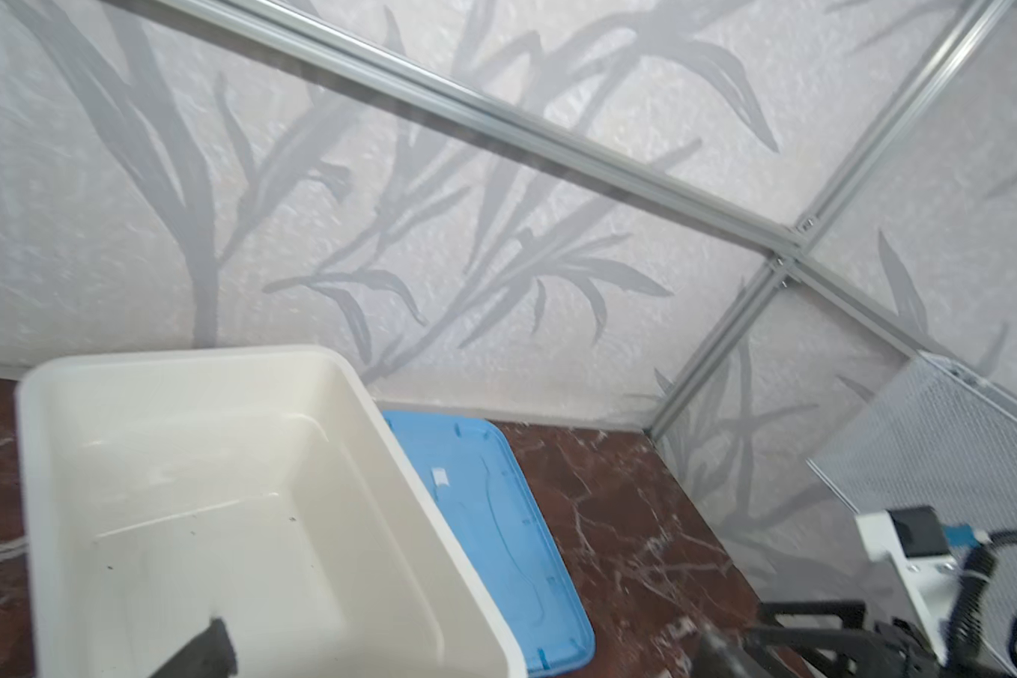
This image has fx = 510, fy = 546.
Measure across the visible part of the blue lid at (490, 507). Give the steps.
True span ≈ 34.3 cm
Edges: (438, 414), (579, 666)
Span in pixels = √((579 − 438)² + (666 − 414)²) = 289 px
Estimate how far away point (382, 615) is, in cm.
42.2
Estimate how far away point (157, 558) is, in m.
0.445
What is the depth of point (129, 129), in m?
0.458
